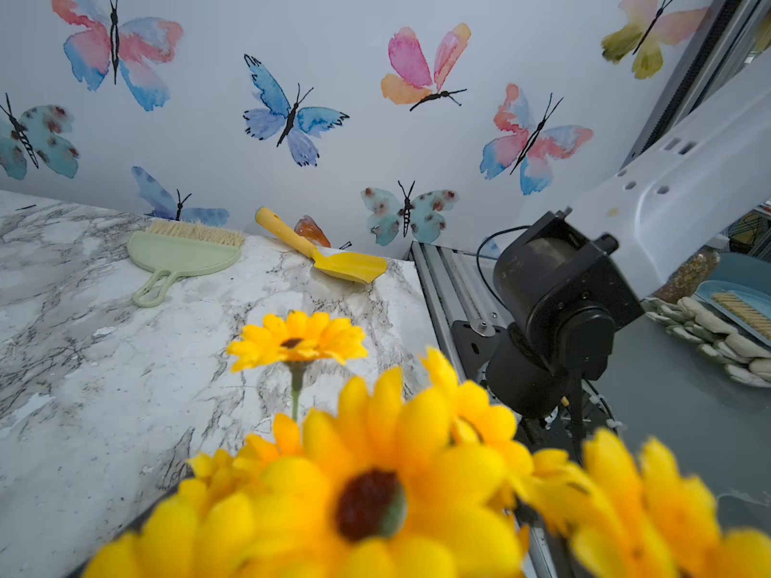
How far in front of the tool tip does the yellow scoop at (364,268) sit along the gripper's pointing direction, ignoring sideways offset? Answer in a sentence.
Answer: Measured along the approach axis, the fingertips are short of the yellow scoop by 33.4cm.
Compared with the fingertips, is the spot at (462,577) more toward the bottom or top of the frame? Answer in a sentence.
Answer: The spot at (462,577) is nearer the bottom of the frame than the fingertips.
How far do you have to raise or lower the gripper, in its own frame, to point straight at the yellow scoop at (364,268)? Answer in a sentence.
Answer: In the gripper's own frame, the vertical correction needed to align with the yellow scoop at (364,268) is 7.6cm down.
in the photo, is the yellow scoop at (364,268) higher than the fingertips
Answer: Yes.
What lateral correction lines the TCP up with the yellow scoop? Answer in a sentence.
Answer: With respect to the gripper tips, the lateral displacement of the yellow scoop is 0.8cm to the left.
